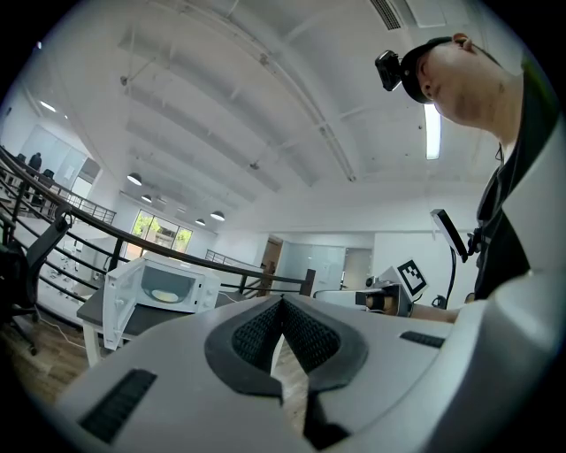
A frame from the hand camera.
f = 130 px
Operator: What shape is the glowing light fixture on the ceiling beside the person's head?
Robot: A long, narrow rectangle.
Operator: The surface at [210, 223] is how far from the camera, in meters?
Robot: 6.89
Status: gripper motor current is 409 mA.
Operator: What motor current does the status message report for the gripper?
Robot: 409 mA.
Operator: Tell me the distance from the viewpoint to the surface at [298, 216]. Answer in meters.
Robot: 3.73
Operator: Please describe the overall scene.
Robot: The scene is a spacious interior with white walls, a white ceiling with exposed beams, and several lamps. A white microwave rests on a table at the left near a dark railing, while a person wearing a head-mounted device stands at the right. Dark, textured gripper fingers extend into the foreground above a white surface.
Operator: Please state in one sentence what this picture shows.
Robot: The picture shows a fisheye view of a bright, white-walled indoor space, with dark gripper fingers in the foreground, a white microwave on a table to the left and a person standing on the right.
Operator: What distance is there between the microwave near [168, 287] and the surface at [225, 162], in meters?
Robot: 4.28
Operator: Between the surface at [284, 259] and the microwave near [168, 287], which is nearer the lens?
Robot: microwave near [168, 287]
